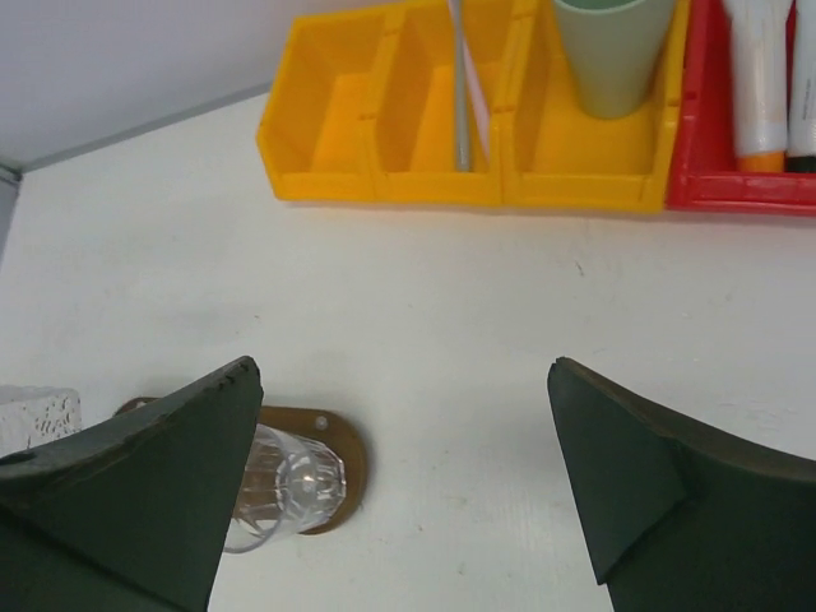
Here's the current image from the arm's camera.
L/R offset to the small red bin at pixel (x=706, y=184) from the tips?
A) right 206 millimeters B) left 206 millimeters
A) right 206 millimeters
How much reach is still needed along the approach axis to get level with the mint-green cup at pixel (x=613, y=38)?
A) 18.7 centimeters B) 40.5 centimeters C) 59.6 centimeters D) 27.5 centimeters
D) 27.5 centimeters
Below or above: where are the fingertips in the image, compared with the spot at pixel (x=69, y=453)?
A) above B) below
A) above
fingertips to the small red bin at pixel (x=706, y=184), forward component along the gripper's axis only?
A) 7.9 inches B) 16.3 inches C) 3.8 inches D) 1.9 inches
A) 7.9 inches
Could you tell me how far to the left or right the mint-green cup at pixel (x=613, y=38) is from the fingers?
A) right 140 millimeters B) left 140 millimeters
A) right 140 millimeters
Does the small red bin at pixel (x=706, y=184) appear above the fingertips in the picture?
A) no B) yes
B) yes
